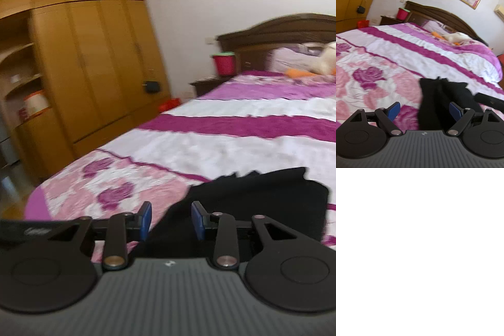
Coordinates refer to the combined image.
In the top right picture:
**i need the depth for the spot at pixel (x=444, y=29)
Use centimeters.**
168.0 cm.

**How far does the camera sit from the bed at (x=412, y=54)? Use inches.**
17.9 in.

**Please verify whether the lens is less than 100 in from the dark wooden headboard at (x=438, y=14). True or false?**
True.

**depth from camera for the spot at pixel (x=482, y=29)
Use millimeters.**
1642 mm.

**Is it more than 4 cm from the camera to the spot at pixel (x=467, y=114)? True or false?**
True.

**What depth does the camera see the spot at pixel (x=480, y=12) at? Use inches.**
55.4 in.

